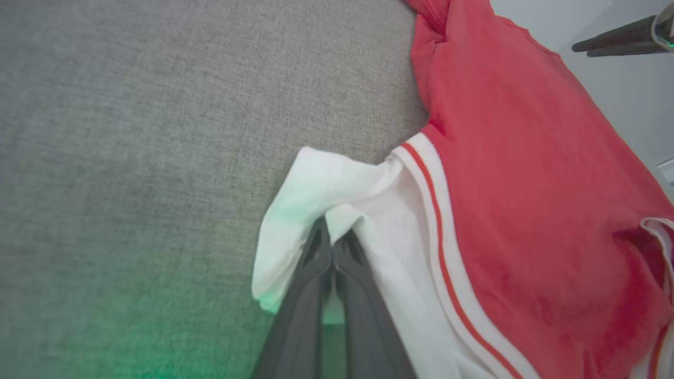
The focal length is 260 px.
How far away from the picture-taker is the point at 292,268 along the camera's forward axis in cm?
8.8

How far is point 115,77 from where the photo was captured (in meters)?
0.089

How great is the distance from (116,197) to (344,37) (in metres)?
0.134

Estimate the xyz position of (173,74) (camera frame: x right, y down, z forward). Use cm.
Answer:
(-6.3, -4.9, 9.8)

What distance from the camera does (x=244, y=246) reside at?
8.8 cm

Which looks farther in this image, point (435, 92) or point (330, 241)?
point (435, 92)

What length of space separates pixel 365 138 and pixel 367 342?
0.088 m

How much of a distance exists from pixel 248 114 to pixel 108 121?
0.047 metres

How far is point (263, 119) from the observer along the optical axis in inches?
4.15

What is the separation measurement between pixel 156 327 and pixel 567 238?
198mm

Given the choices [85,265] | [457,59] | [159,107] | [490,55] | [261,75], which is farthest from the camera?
[490,55]

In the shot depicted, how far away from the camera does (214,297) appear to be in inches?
3.17

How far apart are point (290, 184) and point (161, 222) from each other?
44mm

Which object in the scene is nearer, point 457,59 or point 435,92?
point 435,92

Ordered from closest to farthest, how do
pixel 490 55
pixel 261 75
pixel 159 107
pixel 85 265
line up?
pixel 85 265 < pixel 159 107 < pixel 261 75 < pixel 490 55

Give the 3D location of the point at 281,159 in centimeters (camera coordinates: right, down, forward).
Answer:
(-2.2, -1.6, 10.2)

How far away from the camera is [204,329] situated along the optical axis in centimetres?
7.7

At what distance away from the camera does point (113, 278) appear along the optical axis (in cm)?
7.2

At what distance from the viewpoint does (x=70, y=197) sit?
0.073 m

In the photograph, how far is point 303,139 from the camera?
109mm

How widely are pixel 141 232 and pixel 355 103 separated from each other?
10.3cm

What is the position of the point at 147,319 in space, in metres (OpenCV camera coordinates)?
(-0.055, 0.034, 0.073)

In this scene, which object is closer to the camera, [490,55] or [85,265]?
[85,265]
